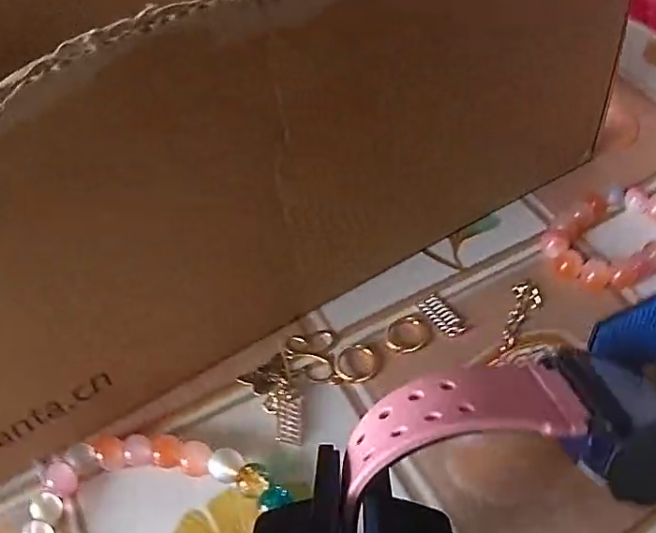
Prompt: Give me the depth of pixel column 411, row 332. Use a full sentence.
Response: Seen from the camera, pixel column 411, row 332 lies at a depth of 7.3 inches.

Prompt: Is pixel column 395, row 70 nearer than 2.4 inches to the camera or not?
Response: No

Prompt: what is distance of pixel column 57, row 84 to the camera
Use a full sentence.
Response: The picture puts pixel column 57, row 84 at a depth of 3.8 inches.

